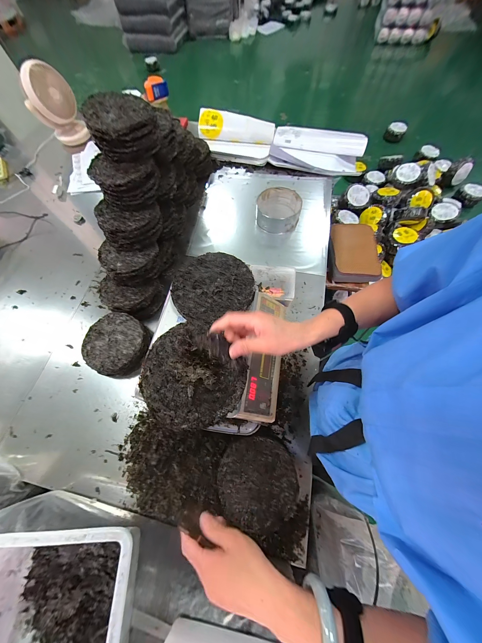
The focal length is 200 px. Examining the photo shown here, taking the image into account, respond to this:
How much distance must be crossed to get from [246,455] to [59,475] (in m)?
0.601

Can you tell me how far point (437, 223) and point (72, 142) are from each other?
2765 mm

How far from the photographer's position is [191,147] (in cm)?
95.7

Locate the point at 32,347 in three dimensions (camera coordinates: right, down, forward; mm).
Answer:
(-812, 101, 798)

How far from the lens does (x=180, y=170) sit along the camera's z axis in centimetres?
90.9

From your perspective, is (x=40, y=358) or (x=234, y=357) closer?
(x=234, y=357)

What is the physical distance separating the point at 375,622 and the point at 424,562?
0.369 feet

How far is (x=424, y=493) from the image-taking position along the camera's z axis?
0.596 ft

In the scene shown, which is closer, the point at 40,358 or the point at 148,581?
the point at 148,581

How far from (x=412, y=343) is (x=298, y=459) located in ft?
1.867

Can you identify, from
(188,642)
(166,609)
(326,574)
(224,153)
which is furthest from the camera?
(224,153)

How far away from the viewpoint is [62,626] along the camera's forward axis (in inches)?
14.42

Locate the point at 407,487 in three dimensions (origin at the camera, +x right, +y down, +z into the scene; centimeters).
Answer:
(15.8, 15.7, 19.4)

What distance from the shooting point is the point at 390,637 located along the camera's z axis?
22.1 centimetres

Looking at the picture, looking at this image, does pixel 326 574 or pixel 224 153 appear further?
pixel 224 153

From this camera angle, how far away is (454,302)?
219 millimetres

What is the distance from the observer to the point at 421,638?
0.220 metres

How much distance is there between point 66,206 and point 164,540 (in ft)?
4.940

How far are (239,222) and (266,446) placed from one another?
100.0 centimetres

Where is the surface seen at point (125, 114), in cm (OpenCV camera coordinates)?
(-34.6, -61.8, 61.2)

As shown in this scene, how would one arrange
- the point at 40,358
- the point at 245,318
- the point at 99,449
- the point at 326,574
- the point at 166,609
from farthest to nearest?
the point at 40,358
the point at 99,449
the point at 326,574
the point at 166,609
the point at 245,318

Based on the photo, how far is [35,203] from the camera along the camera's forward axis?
1.119 m

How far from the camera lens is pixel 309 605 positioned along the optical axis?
0.230 metres
